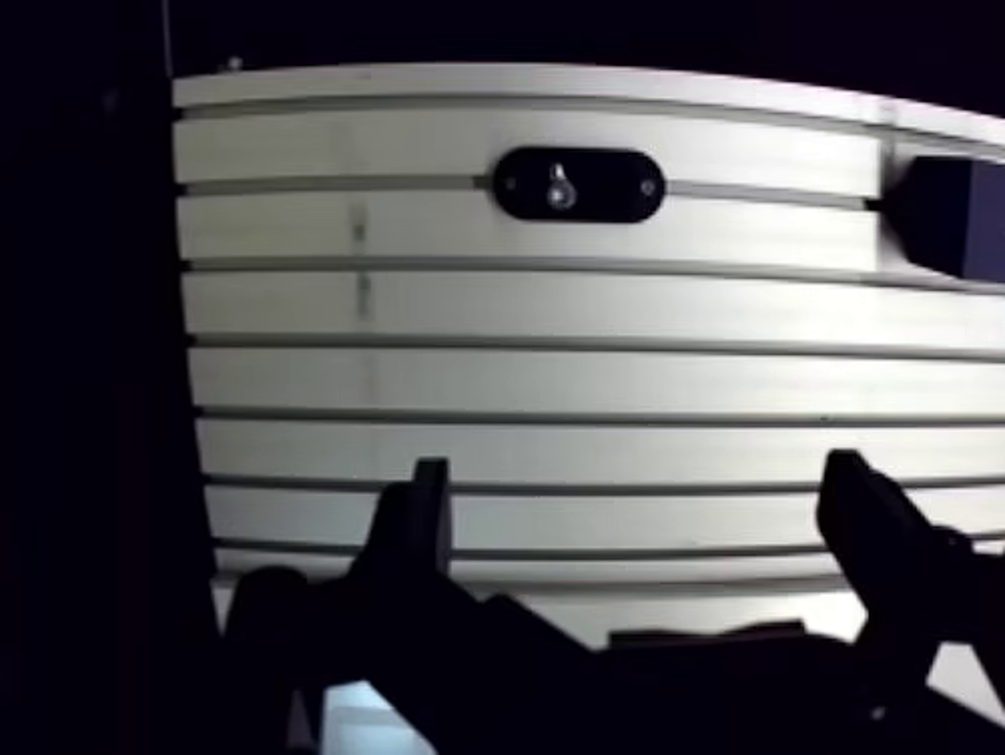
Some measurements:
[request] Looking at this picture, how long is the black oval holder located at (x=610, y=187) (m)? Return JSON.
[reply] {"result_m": 0.108}
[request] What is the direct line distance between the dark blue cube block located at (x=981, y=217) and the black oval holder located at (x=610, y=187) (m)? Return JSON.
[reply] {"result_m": 0.232}
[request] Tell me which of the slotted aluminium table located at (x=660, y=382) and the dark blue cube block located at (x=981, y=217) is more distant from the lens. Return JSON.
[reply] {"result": "slotted aluminium table"}
